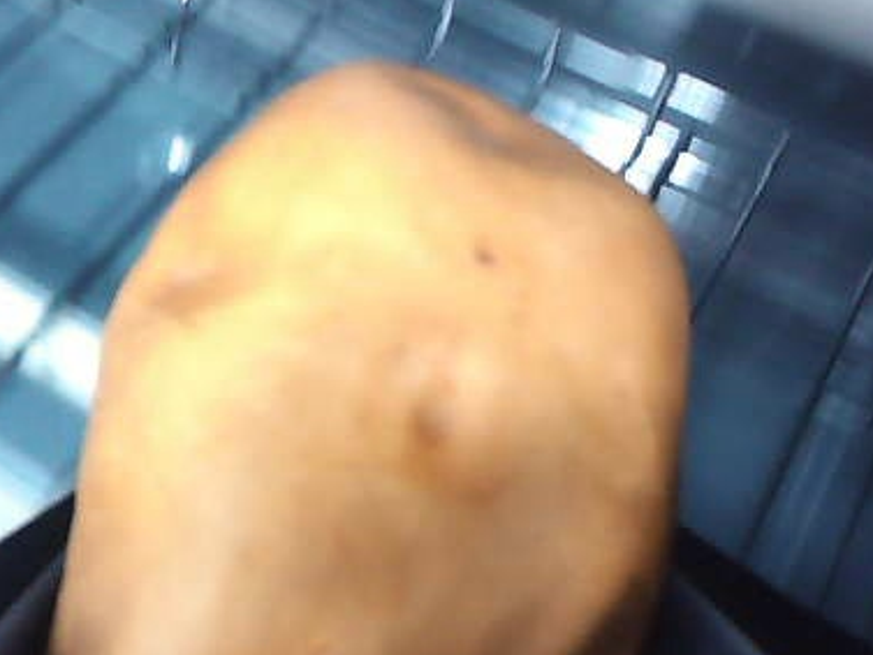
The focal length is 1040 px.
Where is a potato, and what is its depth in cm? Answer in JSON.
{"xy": [380, 470], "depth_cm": 7.8}
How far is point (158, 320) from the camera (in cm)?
8.5
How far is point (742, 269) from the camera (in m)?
0.238
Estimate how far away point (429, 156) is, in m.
0.089
